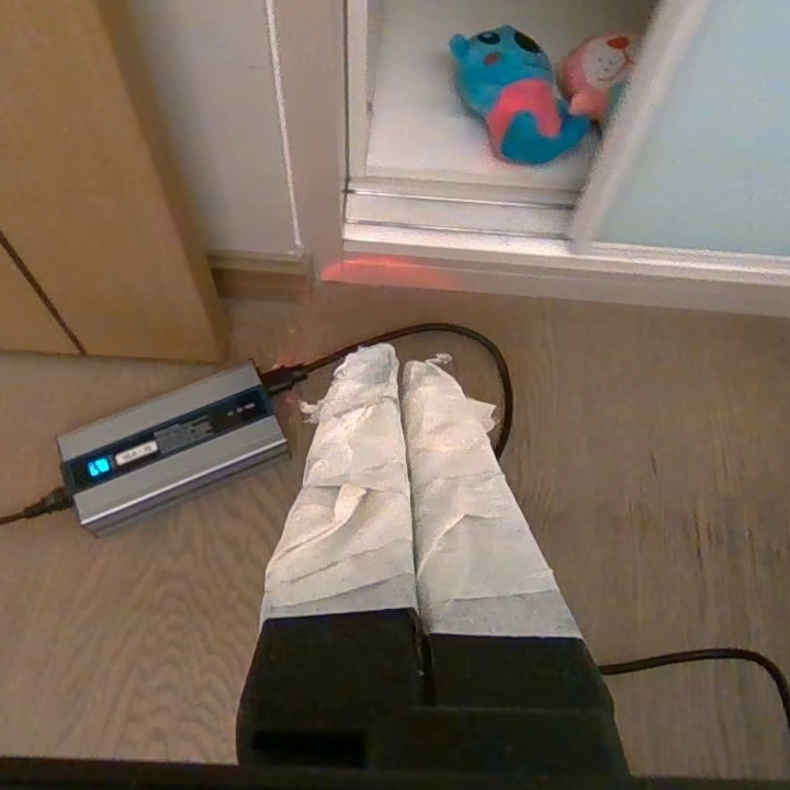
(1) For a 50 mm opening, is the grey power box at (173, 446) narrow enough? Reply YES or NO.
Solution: NO
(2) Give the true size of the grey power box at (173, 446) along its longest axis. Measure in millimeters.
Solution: Roughly 217 mm at its longest.
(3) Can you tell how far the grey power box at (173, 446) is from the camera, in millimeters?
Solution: Around 727 mm.
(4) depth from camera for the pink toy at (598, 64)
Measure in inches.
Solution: Approximately 31.1 in.
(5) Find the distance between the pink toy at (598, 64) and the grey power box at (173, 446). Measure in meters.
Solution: I'd say 0.624 m.
